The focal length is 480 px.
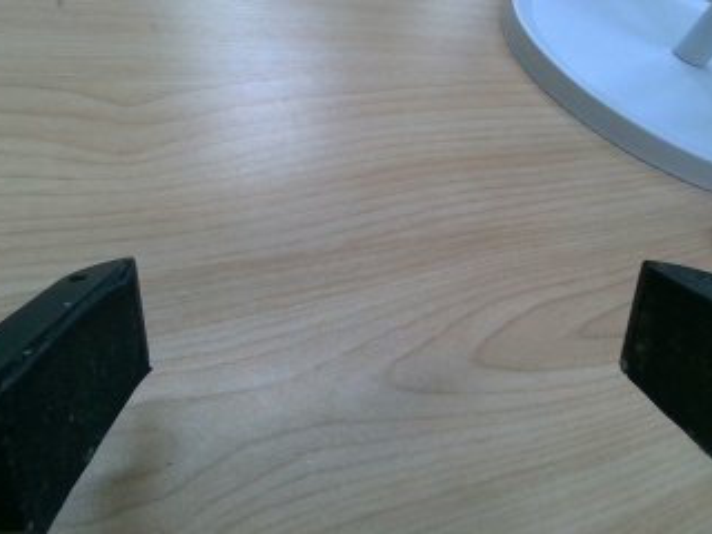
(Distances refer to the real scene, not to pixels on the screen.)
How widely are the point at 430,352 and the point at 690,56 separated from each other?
0.813 ft

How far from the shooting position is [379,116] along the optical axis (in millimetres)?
191

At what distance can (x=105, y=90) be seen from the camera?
16.4cm

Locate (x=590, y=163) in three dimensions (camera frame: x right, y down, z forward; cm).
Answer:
(9.8, -4.4, 20.7)

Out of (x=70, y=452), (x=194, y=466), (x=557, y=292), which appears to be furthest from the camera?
(x=557, y=292)

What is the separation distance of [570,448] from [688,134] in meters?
0.17

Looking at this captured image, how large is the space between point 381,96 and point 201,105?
7.3 centimetres

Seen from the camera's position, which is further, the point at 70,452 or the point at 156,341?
the point at 156,341

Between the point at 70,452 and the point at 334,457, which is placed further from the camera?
the point at 334,457

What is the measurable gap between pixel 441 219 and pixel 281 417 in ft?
0.29

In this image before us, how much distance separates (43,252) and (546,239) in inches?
6.15

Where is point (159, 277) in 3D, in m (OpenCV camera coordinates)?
(-0.053, 0.003, 0.126)

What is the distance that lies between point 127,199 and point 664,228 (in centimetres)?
19.4

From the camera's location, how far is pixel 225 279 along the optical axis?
0.13 m

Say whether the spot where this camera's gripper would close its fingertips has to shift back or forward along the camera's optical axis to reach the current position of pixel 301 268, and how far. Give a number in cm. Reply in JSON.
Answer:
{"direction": "forward", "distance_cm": 2.6}

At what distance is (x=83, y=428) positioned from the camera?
69 millimetres

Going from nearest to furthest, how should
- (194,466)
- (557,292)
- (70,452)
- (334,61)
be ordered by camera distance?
(70,452), (194,466), (557,292), (334,61)

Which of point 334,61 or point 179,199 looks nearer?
point 179,199

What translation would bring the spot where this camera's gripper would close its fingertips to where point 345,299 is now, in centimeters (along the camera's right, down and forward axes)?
(-0.8, 0.3, 2.3)

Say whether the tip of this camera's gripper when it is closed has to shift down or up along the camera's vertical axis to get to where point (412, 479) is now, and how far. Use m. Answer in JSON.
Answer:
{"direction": "down", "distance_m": 0.042}

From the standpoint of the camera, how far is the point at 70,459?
66 millimetres

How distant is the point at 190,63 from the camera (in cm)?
18.4

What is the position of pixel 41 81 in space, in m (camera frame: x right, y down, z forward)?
(-0.108, -0.064, 0.159)

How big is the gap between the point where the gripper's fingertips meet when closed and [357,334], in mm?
21

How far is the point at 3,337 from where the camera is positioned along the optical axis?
6.0cm

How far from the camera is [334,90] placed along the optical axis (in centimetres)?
19.5

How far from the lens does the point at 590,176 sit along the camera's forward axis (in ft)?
0.66
